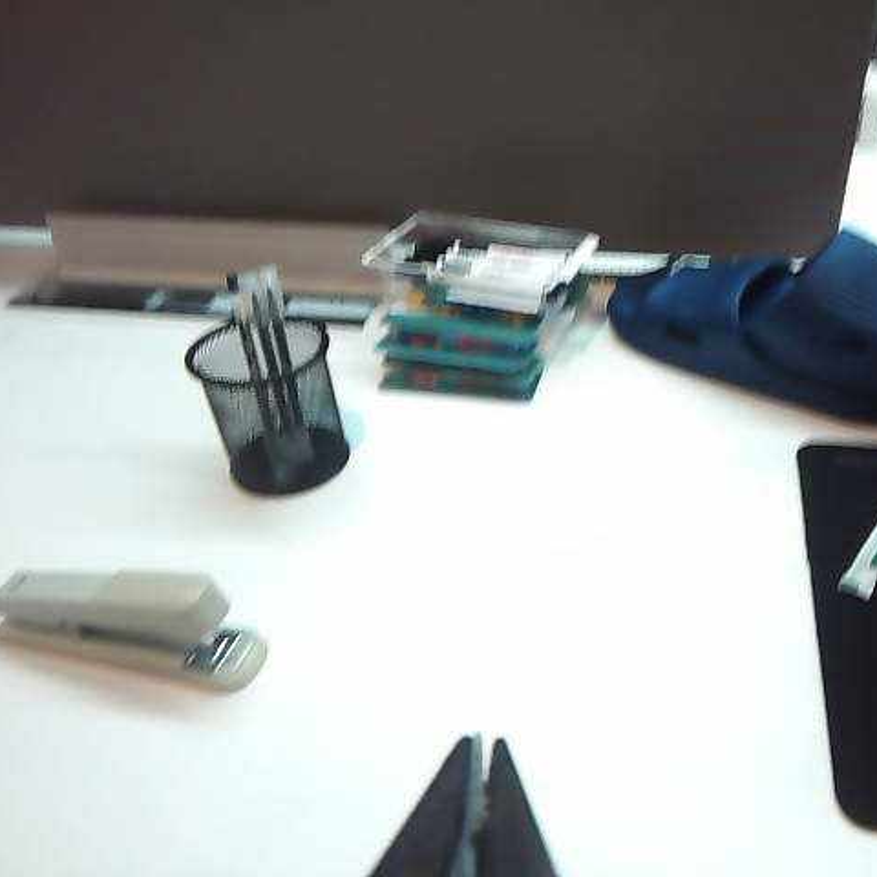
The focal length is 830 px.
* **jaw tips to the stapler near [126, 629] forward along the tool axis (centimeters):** 27.4
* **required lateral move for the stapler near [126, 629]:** left
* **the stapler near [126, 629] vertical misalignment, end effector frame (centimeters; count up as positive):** -25.4
